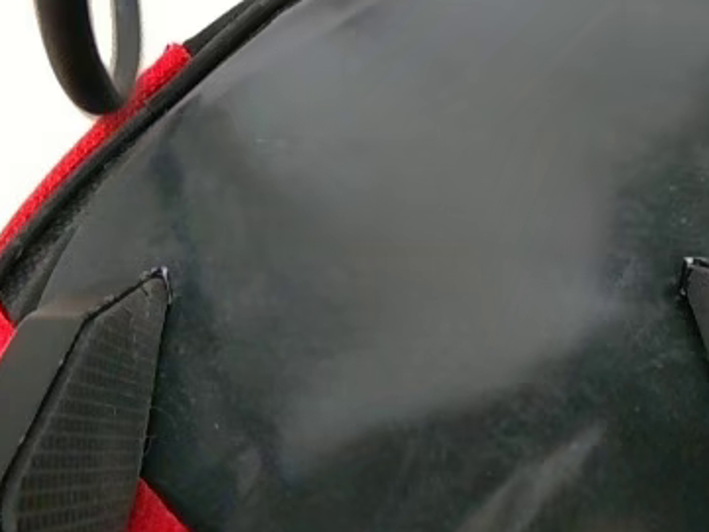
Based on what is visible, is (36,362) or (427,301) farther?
(427,301)

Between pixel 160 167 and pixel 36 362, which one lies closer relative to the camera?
pixel 36 362

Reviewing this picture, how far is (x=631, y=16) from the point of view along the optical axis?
0.125m

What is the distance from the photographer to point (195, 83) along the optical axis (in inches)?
4.74

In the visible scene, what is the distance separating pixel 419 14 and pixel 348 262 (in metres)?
0.046

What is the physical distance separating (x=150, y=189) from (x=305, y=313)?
30 mm

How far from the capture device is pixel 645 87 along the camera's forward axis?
0.393 feet

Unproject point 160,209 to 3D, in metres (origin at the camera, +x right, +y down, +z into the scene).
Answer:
(-0.028, -0.008, 0.112)

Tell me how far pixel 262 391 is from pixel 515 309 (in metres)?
0.036

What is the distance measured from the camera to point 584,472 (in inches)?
3.82

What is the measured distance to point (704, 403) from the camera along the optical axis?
0.100 metres

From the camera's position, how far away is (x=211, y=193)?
0.372 ft

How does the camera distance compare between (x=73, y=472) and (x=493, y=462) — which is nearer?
(x=73, y=472)

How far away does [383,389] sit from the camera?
0.333ft

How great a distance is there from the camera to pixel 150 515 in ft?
0.293

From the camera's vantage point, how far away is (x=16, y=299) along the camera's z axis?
10.5 cm

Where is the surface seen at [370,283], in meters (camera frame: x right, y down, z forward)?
(0.002, 0.002, 0.108)

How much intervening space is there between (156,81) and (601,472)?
87 millimetres

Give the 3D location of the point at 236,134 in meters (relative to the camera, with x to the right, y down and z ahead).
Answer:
(-0.018, -0.020, 0.117)

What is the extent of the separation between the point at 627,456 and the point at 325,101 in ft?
0.219

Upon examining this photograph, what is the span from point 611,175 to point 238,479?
69mm
